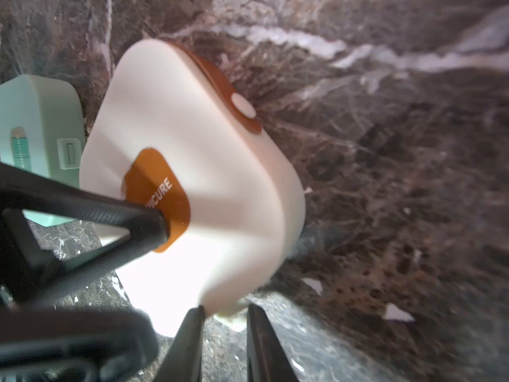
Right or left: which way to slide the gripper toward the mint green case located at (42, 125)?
Left
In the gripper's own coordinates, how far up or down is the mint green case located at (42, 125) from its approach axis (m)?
Up: 0.050 metres
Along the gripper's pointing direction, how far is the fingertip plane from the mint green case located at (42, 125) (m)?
0.093 metres
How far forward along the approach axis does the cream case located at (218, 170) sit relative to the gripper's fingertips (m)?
0.013 metres
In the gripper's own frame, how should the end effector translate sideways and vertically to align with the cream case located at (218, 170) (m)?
Left: 0.003 metres, then up: 0.054 metres
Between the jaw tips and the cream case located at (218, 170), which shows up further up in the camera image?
The cream case located at (218, 170)
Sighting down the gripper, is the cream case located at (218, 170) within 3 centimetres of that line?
No
